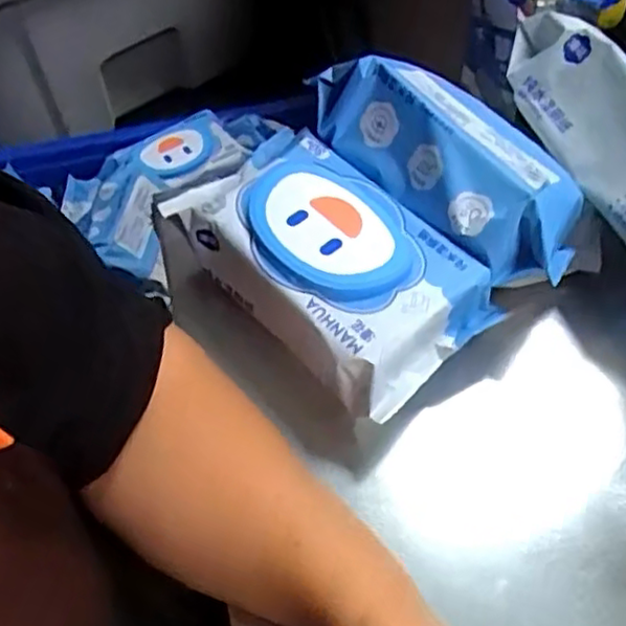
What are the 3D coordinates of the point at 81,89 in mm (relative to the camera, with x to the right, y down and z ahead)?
(-392, -378, 1245)

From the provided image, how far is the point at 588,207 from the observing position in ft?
1.46

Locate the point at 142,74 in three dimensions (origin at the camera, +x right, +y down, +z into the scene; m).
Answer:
(-0.316, -0.442, 1.364)

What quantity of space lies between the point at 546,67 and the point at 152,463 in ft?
1.13

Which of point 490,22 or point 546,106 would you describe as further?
point 490,22

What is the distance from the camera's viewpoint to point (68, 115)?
1.25 m

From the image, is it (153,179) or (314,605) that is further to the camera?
(153,179)

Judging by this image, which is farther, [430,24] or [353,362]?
[430,24]

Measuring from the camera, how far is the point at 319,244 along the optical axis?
407 millimetres

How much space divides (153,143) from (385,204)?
0.59 meters

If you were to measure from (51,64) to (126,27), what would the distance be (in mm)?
143

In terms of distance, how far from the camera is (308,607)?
302 millimetres

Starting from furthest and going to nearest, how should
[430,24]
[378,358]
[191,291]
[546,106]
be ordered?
[430,24], [191,291], [546,106], [378,358]

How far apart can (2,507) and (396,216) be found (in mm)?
258

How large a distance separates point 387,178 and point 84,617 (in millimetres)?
292

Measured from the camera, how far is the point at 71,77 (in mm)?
1228

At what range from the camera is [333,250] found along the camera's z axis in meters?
0.41

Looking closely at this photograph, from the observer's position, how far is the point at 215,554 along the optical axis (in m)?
0.32

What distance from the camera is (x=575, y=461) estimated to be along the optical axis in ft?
1.54

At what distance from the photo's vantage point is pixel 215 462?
12.72 inches

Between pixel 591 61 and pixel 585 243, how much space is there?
112mm

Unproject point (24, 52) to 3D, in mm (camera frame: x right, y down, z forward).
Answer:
(-454, -409, 1165)

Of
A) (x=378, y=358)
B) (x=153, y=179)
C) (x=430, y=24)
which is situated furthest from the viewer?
(x=430, y=24)
